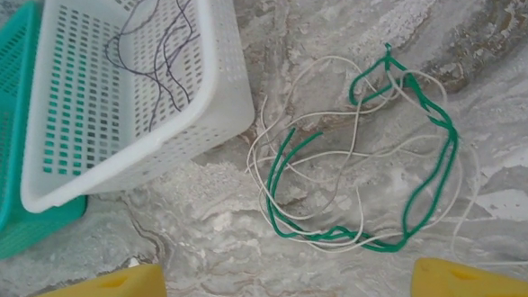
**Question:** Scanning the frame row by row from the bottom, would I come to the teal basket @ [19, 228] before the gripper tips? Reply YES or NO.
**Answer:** NO

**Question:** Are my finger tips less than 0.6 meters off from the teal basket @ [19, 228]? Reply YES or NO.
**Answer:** YES

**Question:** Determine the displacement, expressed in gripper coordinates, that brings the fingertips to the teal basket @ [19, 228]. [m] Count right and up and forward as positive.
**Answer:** -0.302, -0.183, 0.250

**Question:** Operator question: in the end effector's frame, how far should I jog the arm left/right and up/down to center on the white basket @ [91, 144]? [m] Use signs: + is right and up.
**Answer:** -0.227, -0.102

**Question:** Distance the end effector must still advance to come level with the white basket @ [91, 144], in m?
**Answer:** 0.304

